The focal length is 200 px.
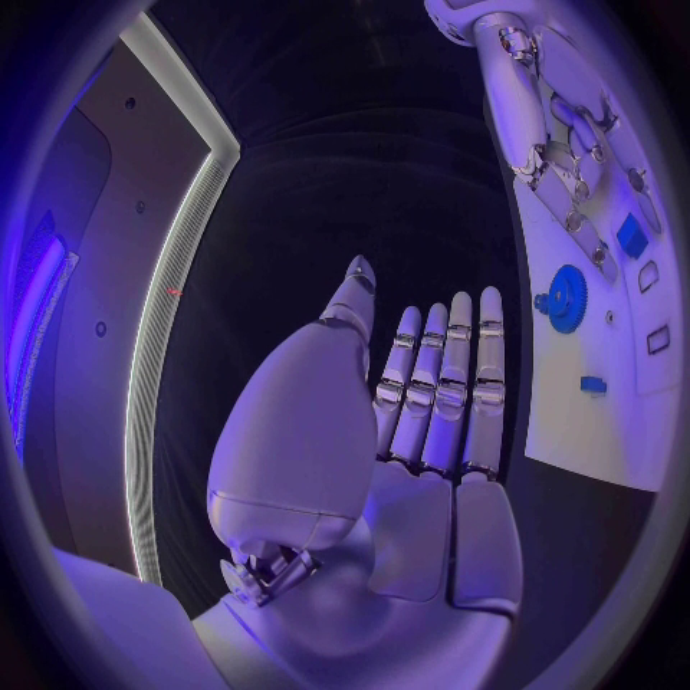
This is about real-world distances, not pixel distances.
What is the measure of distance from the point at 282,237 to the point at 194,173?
102.1cm

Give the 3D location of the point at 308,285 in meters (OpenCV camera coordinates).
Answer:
(-0.156, -0.193, 0.756)

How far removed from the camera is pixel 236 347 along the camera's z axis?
787mm

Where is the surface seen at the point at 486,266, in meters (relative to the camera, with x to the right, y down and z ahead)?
(0.515, -0.237, 0.600)

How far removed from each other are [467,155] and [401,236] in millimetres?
609

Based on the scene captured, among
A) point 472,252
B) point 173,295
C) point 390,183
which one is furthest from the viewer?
point 173,295

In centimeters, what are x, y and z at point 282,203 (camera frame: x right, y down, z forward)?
(-35.2, -61.8, 92.4)

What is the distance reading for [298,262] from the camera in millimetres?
796

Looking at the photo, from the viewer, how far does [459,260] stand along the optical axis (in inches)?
24.83

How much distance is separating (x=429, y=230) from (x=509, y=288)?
35.1cm

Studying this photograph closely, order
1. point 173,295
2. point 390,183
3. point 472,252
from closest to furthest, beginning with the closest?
point 472,252, point 390,183, point 173,295

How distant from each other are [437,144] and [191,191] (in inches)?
63.67

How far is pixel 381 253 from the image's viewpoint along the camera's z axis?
28.01 inches

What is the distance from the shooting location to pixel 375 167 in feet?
2.719

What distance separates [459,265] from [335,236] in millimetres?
501

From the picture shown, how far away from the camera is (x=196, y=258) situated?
1047mm

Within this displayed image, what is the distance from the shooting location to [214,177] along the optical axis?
3.581ft

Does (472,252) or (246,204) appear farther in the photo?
(246,204)

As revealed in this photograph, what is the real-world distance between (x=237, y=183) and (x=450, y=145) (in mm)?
1419

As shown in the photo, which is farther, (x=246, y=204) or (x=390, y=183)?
(x=246, y=204)

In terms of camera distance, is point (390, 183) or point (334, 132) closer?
point (390, 183)

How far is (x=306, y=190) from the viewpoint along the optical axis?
90.0 cm

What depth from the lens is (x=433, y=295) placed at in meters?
0.630
